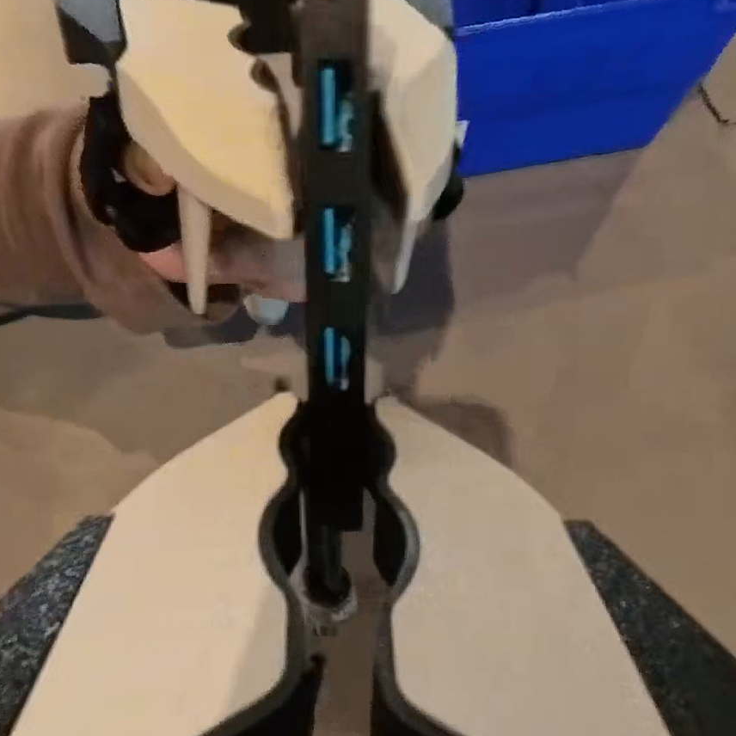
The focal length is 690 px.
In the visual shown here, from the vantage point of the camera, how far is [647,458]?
0.329m

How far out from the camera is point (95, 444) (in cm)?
32.0

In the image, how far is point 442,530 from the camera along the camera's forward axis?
0.302ft

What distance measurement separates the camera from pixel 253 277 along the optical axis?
0.703 ft

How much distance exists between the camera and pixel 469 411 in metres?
0.336

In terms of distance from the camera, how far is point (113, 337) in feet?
1.138

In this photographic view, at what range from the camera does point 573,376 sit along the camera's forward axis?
0.348 meters

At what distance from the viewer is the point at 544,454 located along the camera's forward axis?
328 mm
